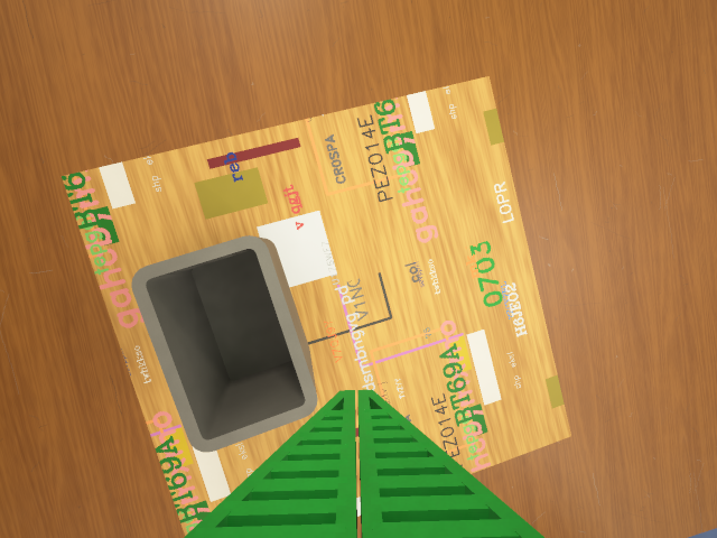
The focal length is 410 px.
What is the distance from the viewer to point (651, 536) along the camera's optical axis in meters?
0.336

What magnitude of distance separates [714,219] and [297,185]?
0.330 metres

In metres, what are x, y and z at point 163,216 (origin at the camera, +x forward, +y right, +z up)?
(0.261, -0.125, 0.033)

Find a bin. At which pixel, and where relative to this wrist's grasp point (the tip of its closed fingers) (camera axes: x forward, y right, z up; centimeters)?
(227,341), offset (13.3, -8.5, -0.3)

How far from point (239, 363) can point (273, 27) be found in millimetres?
221

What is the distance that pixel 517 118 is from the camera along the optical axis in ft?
0.968

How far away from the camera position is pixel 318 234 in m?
0.277

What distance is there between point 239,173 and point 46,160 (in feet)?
0.373

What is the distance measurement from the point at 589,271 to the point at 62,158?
370mm

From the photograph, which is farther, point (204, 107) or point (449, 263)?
point (449, 263)

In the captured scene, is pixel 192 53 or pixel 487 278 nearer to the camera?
pixel 192 53

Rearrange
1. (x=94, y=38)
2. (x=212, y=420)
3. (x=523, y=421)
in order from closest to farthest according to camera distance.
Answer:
(x=212, y=420)
(x=94, y=38)
(x=523, y=421)

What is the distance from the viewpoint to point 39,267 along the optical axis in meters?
0.252

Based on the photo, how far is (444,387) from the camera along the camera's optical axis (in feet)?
0.980

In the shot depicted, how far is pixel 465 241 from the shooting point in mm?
294

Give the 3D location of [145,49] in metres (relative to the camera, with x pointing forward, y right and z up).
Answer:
(0.254, -0.133, 0.136)

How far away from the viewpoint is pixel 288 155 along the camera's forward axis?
0.889ft

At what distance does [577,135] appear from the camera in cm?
30.3
